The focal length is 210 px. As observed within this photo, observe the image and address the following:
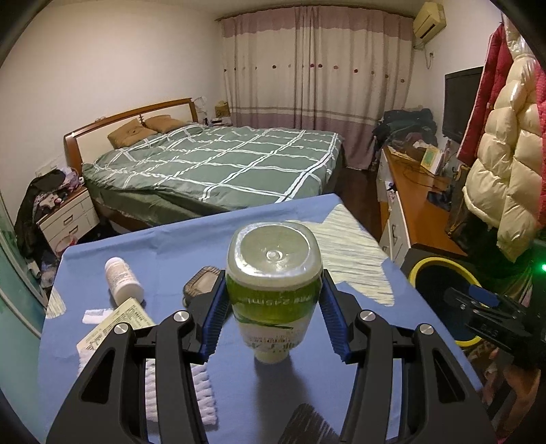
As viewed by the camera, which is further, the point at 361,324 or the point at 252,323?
the point at 252,323

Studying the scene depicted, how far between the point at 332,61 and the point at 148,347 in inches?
124.06

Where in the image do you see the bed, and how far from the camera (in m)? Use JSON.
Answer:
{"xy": [218, 167], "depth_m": 1.170}

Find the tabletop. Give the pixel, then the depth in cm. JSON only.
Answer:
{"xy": [164, 253], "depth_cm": 32.8}

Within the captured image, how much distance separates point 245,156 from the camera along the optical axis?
1339 millimetres

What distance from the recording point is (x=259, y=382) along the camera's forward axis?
17.6 cm

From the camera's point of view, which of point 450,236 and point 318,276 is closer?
point 318,276

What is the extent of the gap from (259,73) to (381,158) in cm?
217.4

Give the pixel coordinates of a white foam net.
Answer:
(201, 389)

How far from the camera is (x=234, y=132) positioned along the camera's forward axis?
6.647ft

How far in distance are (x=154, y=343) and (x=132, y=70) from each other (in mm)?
2816

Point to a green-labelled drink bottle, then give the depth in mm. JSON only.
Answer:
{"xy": [275, 294], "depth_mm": 91}

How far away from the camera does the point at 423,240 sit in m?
0.621

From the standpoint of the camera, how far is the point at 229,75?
8.792 feet

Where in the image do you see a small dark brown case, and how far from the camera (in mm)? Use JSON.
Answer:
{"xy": [200, 282], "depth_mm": 258}

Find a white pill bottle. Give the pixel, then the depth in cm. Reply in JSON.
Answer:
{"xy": [121, 280], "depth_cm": 22.6}

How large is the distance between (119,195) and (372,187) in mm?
2609

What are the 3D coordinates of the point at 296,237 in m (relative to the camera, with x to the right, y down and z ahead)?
(0.013, 0.006, 0.107)

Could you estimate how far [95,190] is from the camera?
4.188 feet

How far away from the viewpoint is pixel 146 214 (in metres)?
1.033

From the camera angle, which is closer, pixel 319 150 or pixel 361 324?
pixel 361 324

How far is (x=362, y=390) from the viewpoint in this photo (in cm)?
4.1

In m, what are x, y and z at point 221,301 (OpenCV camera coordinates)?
(-0.023, 0.035, 0.092)
